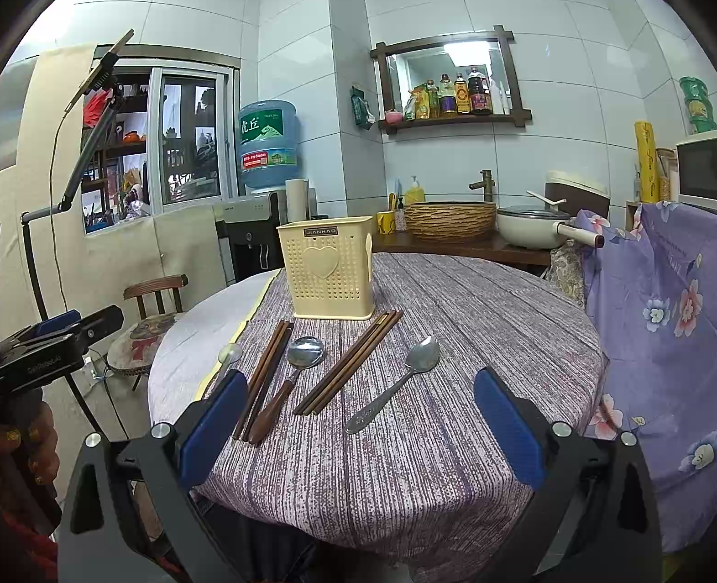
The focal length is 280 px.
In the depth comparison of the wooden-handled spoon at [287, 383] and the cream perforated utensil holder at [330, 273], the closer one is the wooden-handled spoon.
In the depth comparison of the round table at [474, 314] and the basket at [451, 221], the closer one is the round table.
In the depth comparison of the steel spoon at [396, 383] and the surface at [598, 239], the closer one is the steel spoon at [396, 383].
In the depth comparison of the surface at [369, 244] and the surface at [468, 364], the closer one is the surface at [468, 364].
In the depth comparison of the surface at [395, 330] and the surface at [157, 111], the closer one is the surface at [395, 330].
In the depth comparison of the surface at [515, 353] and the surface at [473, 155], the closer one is the surface at [515, 353].
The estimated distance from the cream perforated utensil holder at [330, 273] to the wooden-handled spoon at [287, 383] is 7.3 inches.
